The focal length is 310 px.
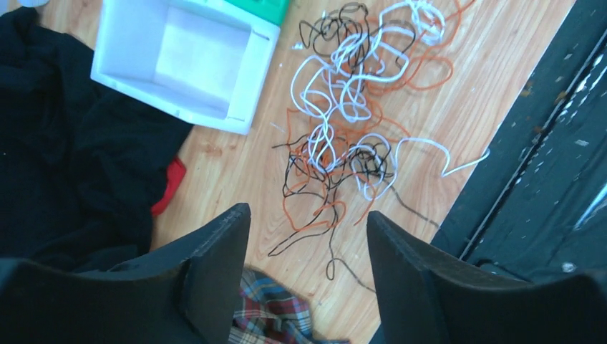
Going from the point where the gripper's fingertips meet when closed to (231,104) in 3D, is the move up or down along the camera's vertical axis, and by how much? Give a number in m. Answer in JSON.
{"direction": "up", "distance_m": 0.094}

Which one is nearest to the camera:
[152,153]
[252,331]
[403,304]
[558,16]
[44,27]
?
[403,304]

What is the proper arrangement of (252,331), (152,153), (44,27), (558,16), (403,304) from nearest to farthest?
1. (403,304)
2. (558,16)
3. (252,331)
4. (152,153)
5. (44,27)

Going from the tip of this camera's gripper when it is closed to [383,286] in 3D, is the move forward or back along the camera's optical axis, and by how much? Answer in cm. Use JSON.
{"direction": "back", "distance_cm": 3.4}

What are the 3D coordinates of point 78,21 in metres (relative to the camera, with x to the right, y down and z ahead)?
(-0.331, -0.221, 0.438)

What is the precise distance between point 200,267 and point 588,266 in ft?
1.172

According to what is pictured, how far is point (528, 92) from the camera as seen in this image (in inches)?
11.82

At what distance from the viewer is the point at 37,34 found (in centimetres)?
44.7

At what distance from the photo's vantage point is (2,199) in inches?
12.67

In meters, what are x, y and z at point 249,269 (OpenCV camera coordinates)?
(-0.078, 0.123, 0.406)

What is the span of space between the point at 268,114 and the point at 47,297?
34.1 centimetres

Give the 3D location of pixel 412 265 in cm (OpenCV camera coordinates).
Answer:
(2.8, 2.4, 8.3)

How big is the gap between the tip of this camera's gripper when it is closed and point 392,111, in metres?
0.214

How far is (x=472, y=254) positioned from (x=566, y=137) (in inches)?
5.54

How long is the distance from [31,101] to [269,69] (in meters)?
0.338

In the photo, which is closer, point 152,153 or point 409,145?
point 409,145

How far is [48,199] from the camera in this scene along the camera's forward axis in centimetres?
36.3

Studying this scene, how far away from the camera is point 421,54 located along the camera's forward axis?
0.308 meters

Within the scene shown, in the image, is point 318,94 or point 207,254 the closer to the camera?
point 207,254

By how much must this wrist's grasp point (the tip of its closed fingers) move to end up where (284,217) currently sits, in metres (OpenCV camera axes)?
(-0.029, 0.033, 0.232)

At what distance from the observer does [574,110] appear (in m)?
0.278

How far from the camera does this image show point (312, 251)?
37.6 cm

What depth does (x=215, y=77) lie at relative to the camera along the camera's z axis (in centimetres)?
38.1

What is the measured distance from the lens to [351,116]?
336 millimetres

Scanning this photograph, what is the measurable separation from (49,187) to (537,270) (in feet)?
1.854

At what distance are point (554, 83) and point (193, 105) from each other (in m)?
0.371
